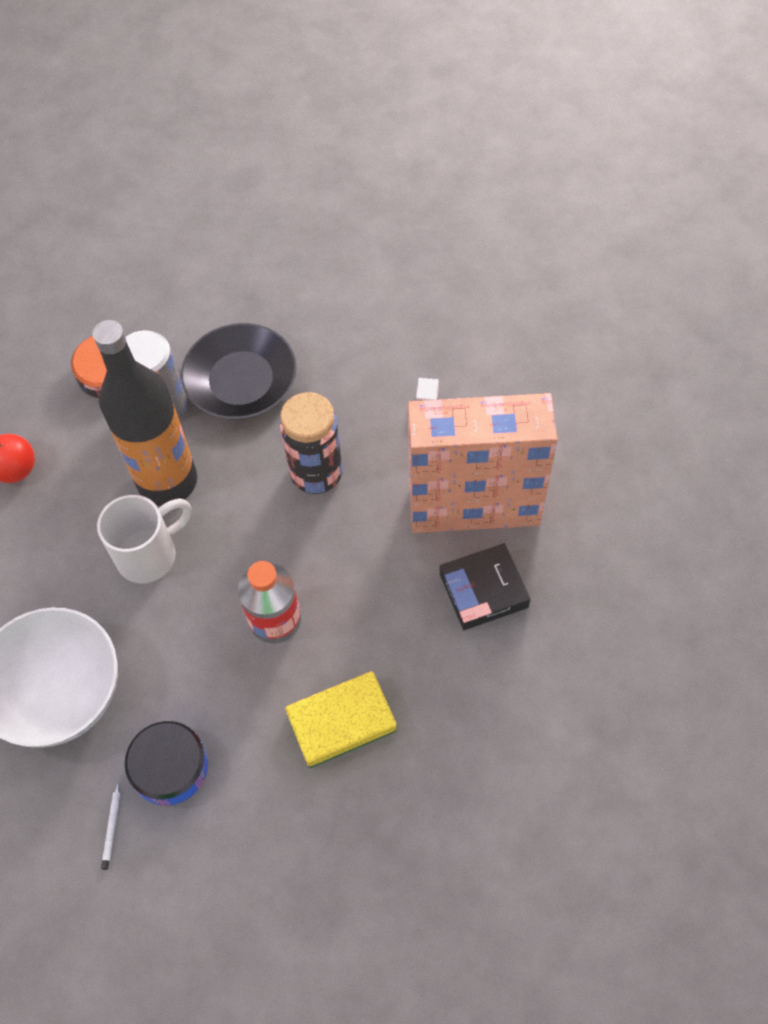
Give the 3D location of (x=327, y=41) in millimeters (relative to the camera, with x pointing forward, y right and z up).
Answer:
(1762, -88, 731)

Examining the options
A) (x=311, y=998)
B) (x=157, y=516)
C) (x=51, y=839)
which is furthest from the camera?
(x=157, y=516)

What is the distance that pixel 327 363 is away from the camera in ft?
4.851

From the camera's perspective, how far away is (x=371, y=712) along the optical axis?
1.231 m

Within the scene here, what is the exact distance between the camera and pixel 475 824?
3.928ft

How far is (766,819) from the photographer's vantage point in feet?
3.908

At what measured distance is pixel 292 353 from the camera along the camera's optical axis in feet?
4.793

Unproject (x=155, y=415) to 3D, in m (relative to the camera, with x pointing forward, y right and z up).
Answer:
(1.226, -0.247, 0.104)

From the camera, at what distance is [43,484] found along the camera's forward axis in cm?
140.6

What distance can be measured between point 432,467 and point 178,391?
0.371 m

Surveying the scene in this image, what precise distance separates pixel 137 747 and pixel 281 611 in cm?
21.0

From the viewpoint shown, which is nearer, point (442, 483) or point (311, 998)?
point (311, 998)

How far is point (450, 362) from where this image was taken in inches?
58.03

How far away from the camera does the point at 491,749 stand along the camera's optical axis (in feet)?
4.050

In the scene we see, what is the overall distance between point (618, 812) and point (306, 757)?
0.336 m

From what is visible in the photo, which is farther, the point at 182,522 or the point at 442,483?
the point at 182,522

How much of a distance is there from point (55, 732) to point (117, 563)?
7.86 inches

